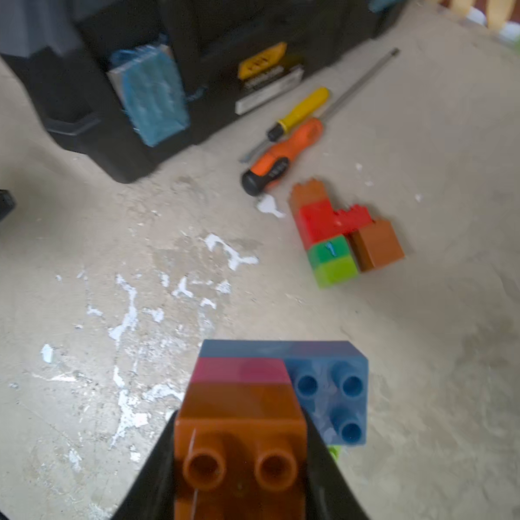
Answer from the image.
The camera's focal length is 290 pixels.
Question: What is the separation between the fingertips and the pink brick located at <215, 369>? (in centimeters) No need to be exact.
Answer: 2

Question: How far sideways, vertically and forward or back is the long blue brick located at <327, 367> from the tool tip? (in centimeters) No need to be exact. Positive means right and up and forward.
Answer: [3, 1, 2]

Question: Along the gripper's pointing direction, would the orange lego brick located at <376, 248> lie beyond a 10 cm advance? (yes/no)
Answer: yes

Question: How should I move, left or right, to get my gripper in line with the orange lego brick located at <376, 248>?
Answer: right

